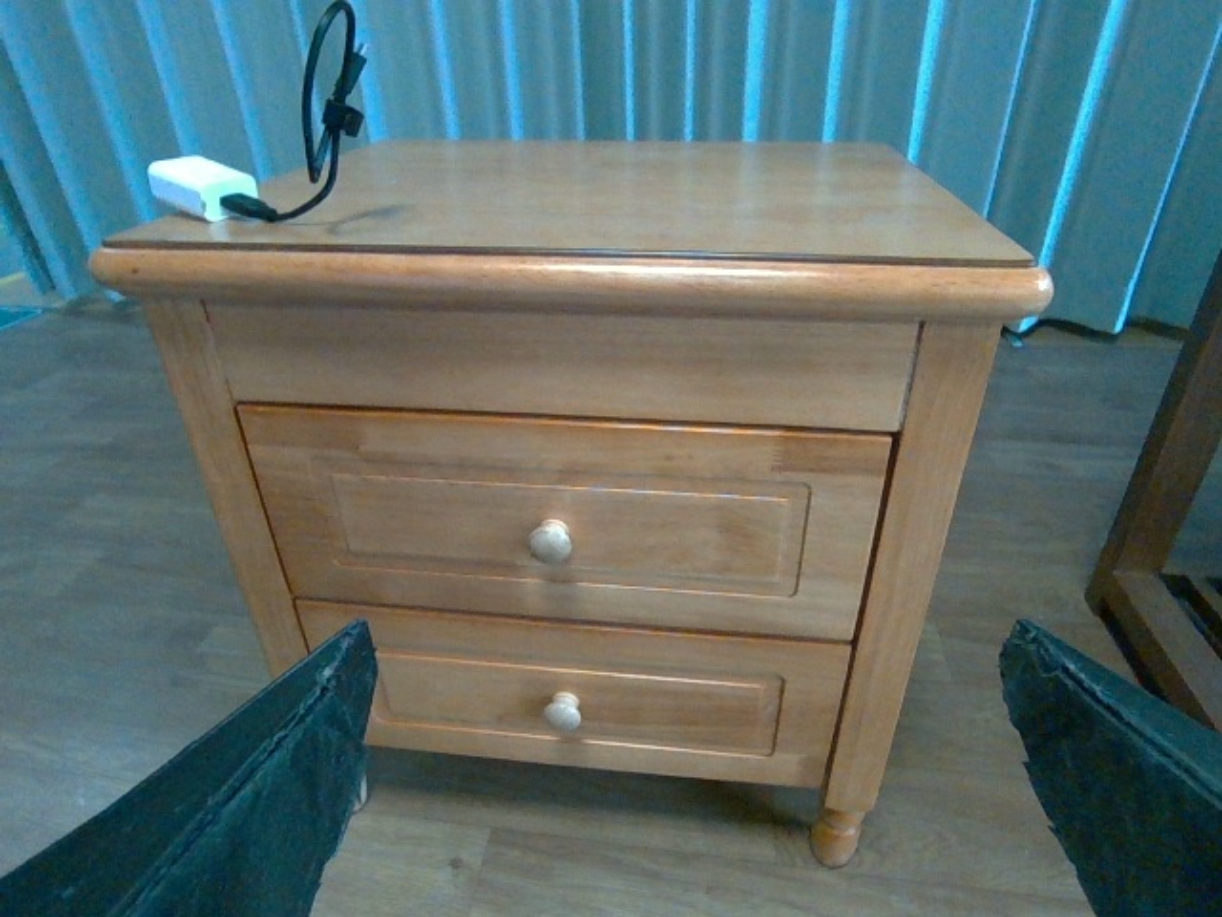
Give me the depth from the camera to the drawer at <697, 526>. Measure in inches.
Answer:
17.5 inches.
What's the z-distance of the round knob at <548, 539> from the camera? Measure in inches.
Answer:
17.7 inches.
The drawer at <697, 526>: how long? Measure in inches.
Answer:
14.5 inches.
